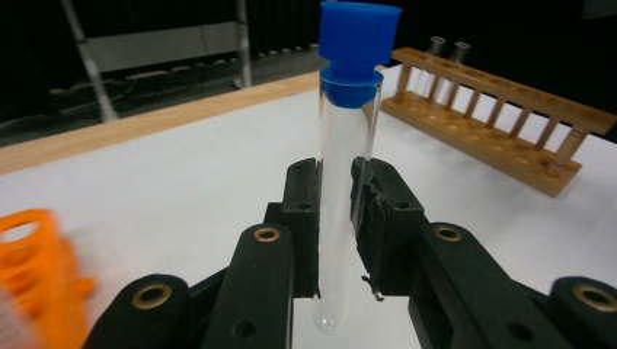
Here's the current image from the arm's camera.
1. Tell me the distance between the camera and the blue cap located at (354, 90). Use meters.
0.06
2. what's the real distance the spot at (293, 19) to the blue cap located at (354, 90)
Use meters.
2.56
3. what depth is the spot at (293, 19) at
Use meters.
2.35
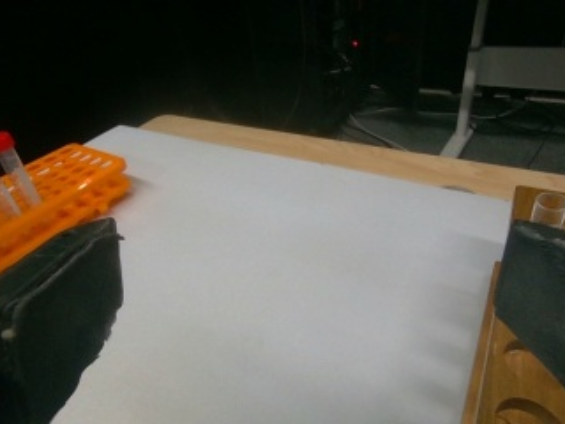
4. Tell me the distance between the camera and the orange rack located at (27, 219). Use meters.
0.37
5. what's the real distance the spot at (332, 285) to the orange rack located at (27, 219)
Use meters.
0.30
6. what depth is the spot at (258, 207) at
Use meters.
0.42
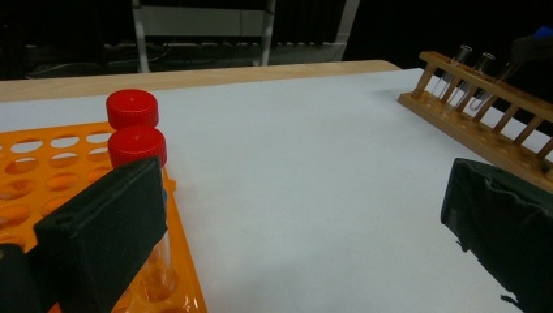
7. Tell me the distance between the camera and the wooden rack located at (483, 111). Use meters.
0.42
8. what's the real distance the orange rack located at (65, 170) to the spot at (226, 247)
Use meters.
0.12
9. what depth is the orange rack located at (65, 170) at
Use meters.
0.19
